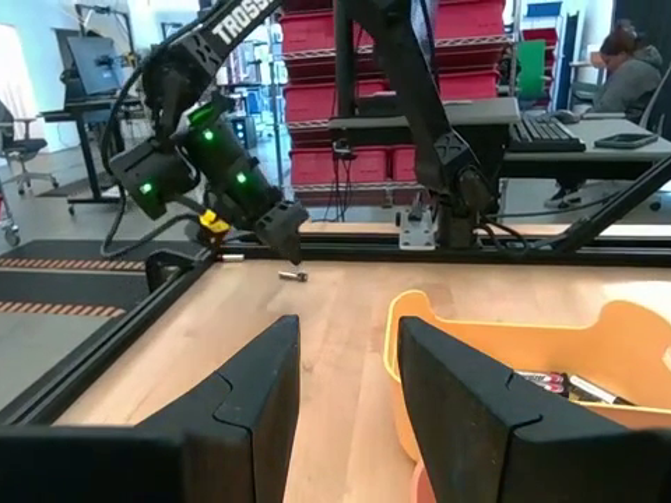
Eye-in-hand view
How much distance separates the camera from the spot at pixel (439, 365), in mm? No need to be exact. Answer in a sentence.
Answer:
Its depth is about 81mm.
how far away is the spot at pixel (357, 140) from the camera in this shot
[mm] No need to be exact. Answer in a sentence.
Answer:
It's roughly 1189mm from the lens.
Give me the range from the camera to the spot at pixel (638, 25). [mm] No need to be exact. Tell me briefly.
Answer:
3402mm from the camera.
